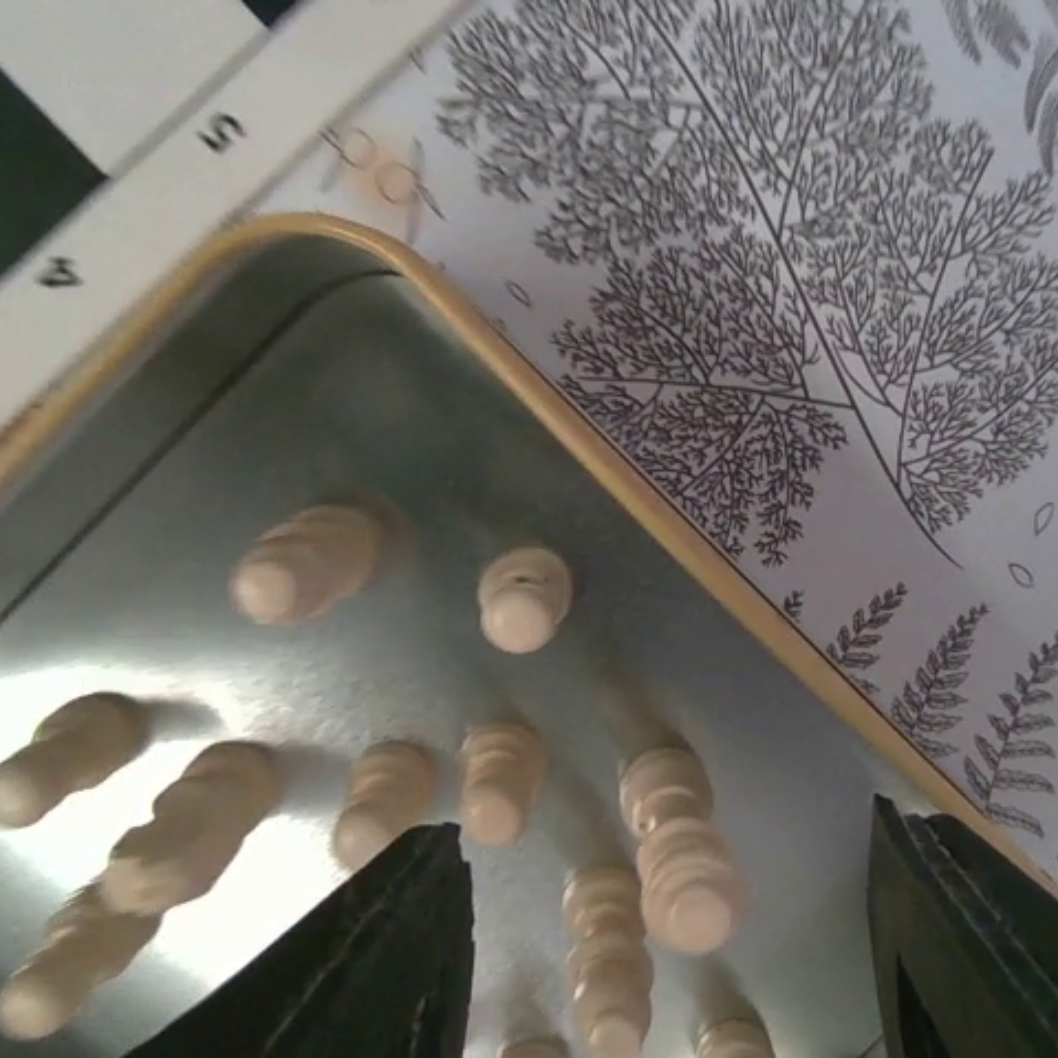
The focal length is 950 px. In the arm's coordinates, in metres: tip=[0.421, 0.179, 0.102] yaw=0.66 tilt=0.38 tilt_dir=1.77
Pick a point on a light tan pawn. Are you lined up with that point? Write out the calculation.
Light tan pawn: at (98, 937)
Going straight down, the gripper lands at: (618, 670)
Offset right in the picture ≈ -0.092 m
Offset up in the picture ≈ -0.040 m
Picture right, in the arm's axes = (cos(yaw), sin(yaw)) = (cos(0.66), sin(0.66)) = (0.790, 0.613)
Picture up, in the arm's axes = (-sin(yaw), cos(yaw)) = (-0.613, 0.790)
Move = offset right × picture right + offset up × picture up = -0.092 × (0.790, 0.613) + (-0.040) × (-0.613, 0.790) = (-0.048, -0.088) m
Target = tip + move = (0.421, 0.179) + (-0.048, -0.088) = (0.373, 0.091) m
Length of the move = √((-0.048)² + (-0.088)²) = 0.100 m
Lined up (within 0.02 m)? 0.100 ≥ 0.02, so no
